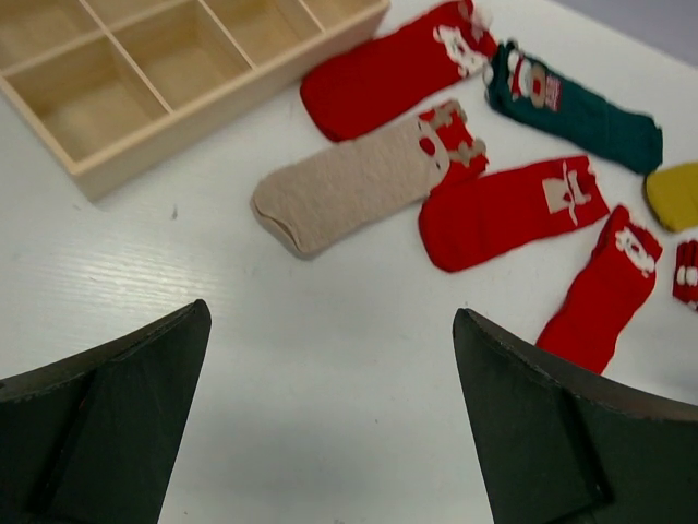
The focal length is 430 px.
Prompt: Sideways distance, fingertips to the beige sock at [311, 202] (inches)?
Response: Left: 1 inch.

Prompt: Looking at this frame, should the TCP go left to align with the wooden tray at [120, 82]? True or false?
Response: True.

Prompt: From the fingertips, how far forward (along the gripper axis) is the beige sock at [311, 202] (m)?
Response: Approx. 0.20 metres.

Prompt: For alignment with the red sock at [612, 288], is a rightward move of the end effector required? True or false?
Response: True.

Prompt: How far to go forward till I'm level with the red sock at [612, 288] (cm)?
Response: Approx. 20 centimetres.

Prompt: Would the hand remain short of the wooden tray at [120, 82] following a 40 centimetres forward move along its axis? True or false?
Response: False.

